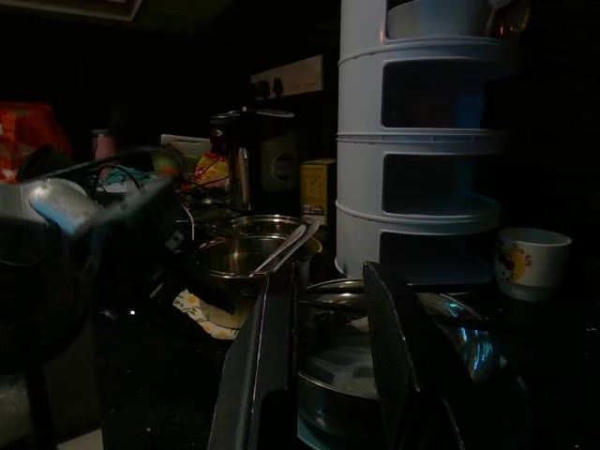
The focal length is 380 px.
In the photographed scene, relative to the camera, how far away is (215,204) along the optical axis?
3.155ft

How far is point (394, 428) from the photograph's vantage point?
0.072 m

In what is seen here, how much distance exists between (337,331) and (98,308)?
13.02 inches

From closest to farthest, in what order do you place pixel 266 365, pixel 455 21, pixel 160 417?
pixel 266 365 → pixel 160 417 → pixel 455 21

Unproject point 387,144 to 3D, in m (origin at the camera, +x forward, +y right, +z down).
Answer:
(0.472, 0.112, -0.092)

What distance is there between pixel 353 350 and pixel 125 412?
0.658 ft

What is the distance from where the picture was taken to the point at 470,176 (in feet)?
2.030

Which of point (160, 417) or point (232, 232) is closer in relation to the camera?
point (160, 417)

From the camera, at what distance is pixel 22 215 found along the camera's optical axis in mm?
325

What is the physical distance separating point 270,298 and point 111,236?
0.261 m

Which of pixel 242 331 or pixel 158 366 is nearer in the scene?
pixel 242 331

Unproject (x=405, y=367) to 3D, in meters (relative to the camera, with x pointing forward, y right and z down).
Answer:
(0.071, 0.020, 0.028)

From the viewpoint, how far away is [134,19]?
4.181 feet

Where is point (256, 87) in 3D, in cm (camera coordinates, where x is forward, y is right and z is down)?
(115.6, -12.5, -39.9)

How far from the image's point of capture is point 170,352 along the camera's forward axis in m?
0.394

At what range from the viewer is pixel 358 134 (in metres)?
0.498

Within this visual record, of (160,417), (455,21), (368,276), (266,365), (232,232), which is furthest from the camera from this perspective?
(232,232)

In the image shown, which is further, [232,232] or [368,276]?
[232,232]

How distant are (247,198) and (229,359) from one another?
0.772 m

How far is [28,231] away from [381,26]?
424mm

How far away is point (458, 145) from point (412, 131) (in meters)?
0.057

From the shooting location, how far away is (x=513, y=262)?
49.1cm

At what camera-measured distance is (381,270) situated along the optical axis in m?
0.103
